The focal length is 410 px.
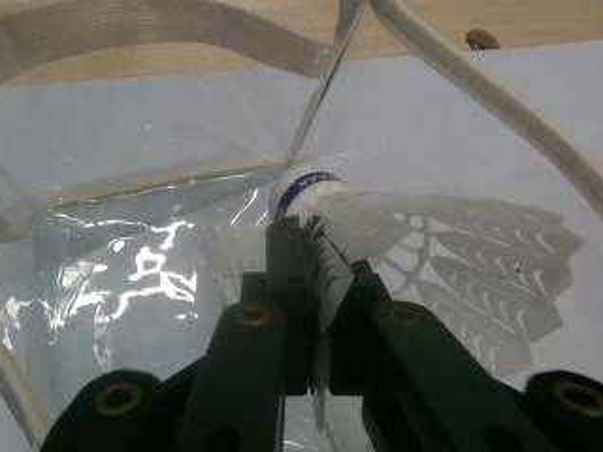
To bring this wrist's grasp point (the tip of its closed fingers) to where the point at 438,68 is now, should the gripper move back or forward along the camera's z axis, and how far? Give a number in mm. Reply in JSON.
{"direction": "forward", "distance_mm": 40}

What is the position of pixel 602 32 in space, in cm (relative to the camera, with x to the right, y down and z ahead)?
(40.1, -25.9, 58.3)

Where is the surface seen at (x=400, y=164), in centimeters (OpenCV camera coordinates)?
(9.0, -5.7, 38.7)

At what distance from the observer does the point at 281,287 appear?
0.263ft

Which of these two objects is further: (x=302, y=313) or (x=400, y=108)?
(x=400, y=108)

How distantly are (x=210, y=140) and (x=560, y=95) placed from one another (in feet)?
1.331

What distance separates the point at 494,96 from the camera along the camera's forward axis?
0.497 feet

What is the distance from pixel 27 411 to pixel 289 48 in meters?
0.168

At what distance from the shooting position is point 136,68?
330 mm

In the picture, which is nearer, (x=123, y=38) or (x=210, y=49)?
(x=123, y=38)

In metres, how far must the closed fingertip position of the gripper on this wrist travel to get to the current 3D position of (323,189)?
0.041

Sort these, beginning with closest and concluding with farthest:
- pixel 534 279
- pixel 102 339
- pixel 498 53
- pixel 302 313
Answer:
pixel 302 313 < pixel 534 279 < pixel 102 339 < pixel 498 53

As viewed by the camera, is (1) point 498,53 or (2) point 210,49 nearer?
(2) point 210,49

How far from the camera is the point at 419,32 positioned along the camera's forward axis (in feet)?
0.484

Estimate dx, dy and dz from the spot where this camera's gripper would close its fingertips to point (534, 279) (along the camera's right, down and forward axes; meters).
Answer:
(0.063, 0.007, 0.002)

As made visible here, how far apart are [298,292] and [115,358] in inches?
9.49

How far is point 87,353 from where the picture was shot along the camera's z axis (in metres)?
0.265

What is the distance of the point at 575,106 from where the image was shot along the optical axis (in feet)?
1.601

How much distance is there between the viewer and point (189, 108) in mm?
333

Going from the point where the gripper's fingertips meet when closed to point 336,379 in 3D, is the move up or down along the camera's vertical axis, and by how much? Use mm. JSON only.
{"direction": "down", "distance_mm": 23}

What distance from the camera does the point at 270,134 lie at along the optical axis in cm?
34.9

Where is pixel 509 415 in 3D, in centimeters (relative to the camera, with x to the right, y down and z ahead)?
(2.5, 2.3, 5.2)

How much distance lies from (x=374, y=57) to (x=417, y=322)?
0.392 metres

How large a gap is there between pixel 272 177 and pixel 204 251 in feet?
0.274

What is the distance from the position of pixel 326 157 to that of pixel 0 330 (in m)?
0.279

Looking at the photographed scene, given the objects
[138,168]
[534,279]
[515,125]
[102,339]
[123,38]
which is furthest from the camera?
[138,168]

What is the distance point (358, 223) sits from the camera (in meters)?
0.112
